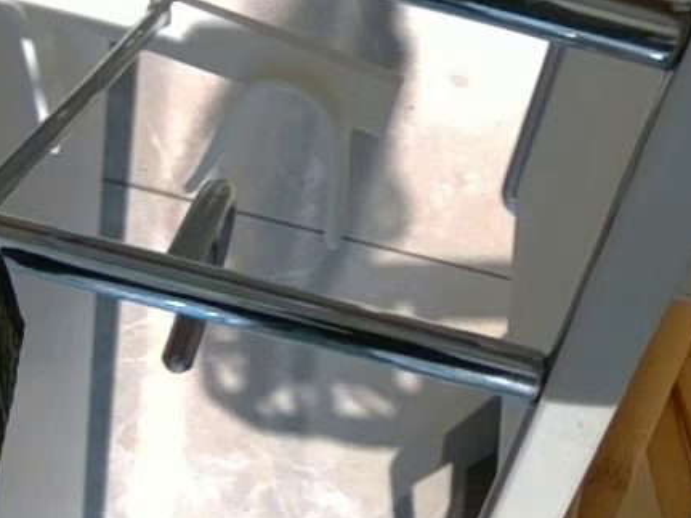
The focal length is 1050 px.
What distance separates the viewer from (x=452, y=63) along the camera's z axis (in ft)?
2.294

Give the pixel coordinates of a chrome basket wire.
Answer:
[226,294]

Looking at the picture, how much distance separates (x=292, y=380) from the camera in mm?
857

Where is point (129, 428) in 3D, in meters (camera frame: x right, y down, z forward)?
(-0.194, 0.150, 0.915)

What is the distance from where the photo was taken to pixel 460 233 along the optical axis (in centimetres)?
76.7

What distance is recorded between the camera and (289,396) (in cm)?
86.4

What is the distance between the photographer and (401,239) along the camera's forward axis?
780 mm

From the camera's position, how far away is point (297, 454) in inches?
35.20

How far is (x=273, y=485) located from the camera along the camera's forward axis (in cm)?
91.7

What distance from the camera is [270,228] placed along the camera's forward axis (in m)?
0.799
